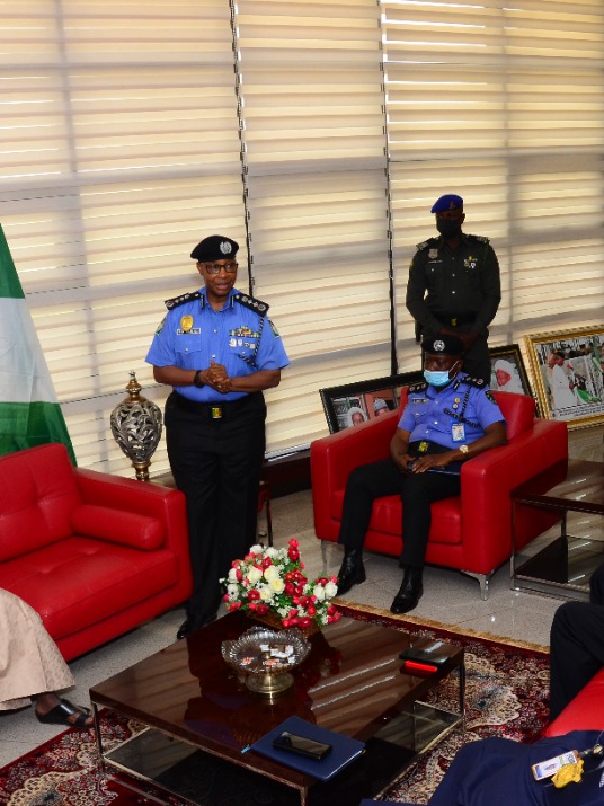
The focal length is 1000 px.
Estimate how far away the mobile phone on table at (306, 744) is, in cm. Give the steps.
Opposite edges: (275, 737), (328, 754)
True size ≈ 18.0 cm
Size in pixels = sqrt((328 - 275)^2 + (754 - 737)^2) = 56 px
Depth = focal length * true size / size in pixels = 1000 * 18.0 / 56 = 321.4 cm
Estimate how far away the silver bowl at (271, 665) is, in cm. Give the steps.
Opposite edges: (220, 649), (310, 649)
True size ≈ 33.5 cm
Size in pixels = 310 - 220 = 90 px
Depth = focal length * true size / size in pixels = 1000 * 33.5 / 90 = 372.2 cm
